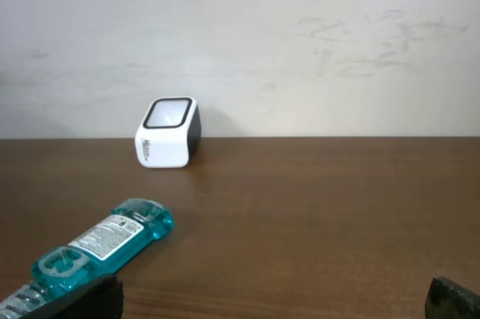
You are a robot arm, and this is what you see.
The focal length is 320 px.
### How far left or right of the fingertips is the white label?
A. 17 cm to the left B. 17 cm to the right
A

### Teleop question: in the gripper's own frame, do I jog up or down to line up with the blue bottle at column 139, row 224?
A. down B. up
A

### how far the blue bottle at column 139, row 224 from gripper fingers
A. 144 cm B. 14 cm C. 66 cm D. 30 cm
D

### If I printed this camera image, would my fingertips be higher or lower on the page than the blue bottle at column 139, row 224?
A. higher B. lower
B

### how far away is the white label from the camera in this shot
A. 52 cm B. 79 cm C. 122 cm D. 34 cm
D

